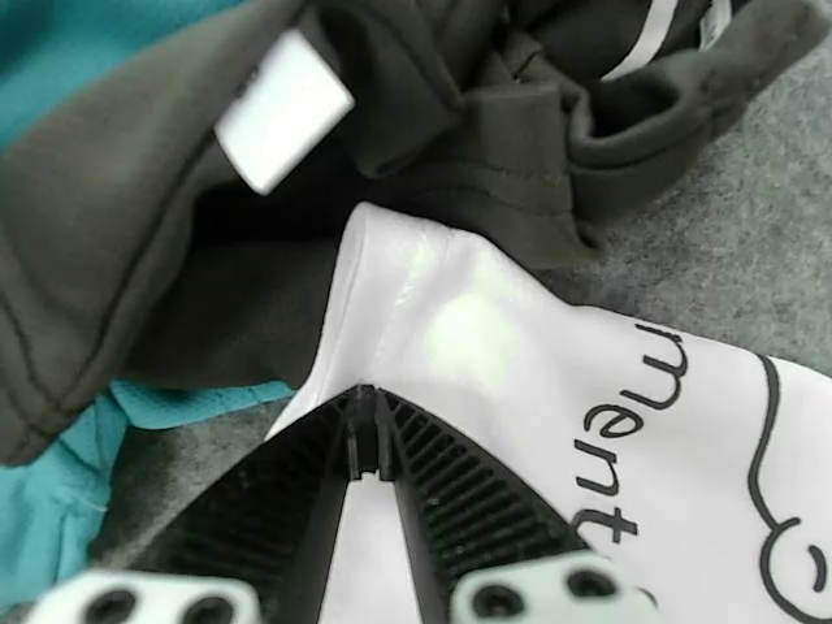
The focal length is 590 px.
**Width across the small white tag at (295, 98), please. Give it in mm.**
16 mm

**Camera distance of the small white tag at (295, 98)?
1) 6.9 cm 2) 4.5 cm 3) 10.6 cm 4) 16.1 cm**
1

